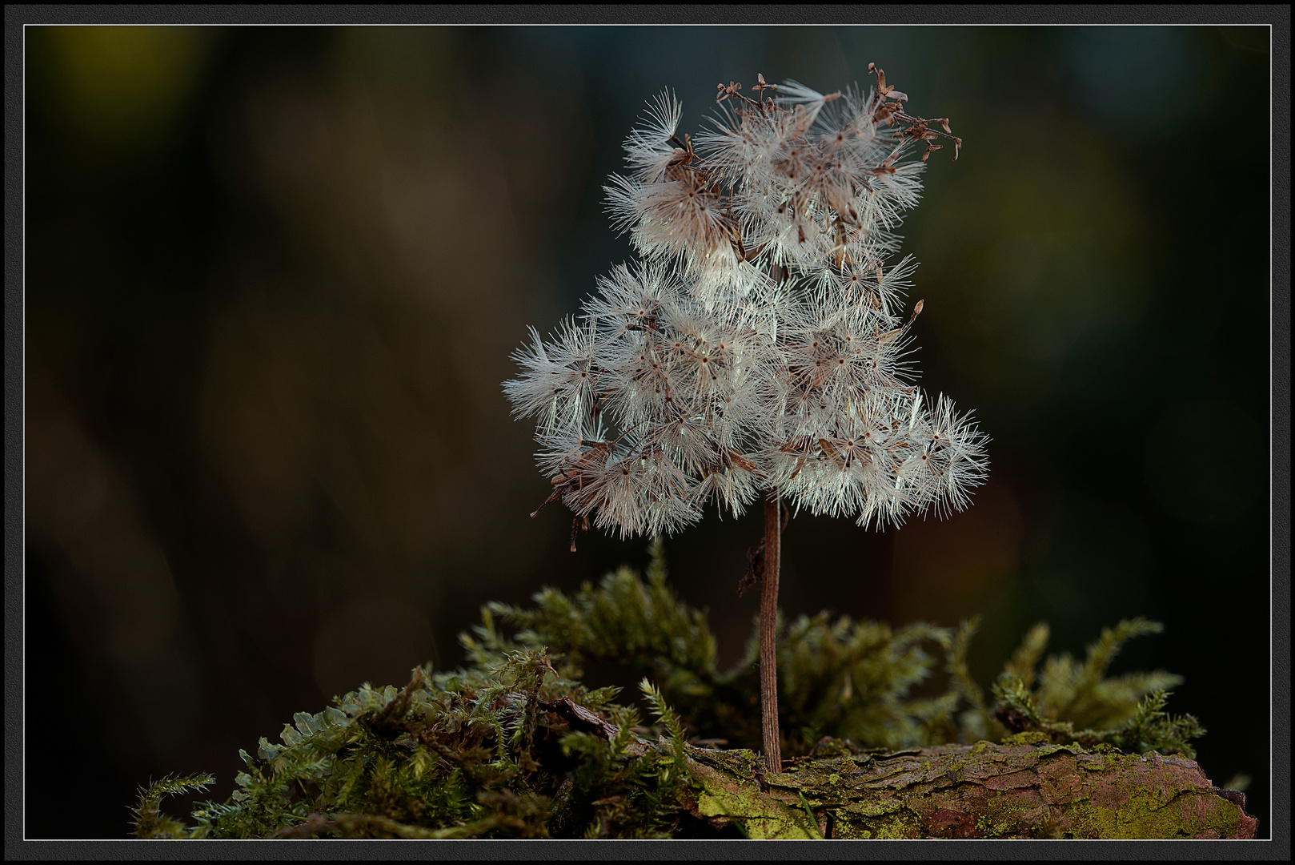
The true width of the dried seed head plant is 4 centimetres.
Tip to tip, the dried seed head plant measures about 6 centimetres.
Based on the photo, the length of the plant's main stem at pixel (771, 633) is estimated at 3 centimetres.
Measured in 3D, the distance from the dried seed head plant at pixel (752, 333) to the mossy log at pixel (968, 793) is 5 centimetres.
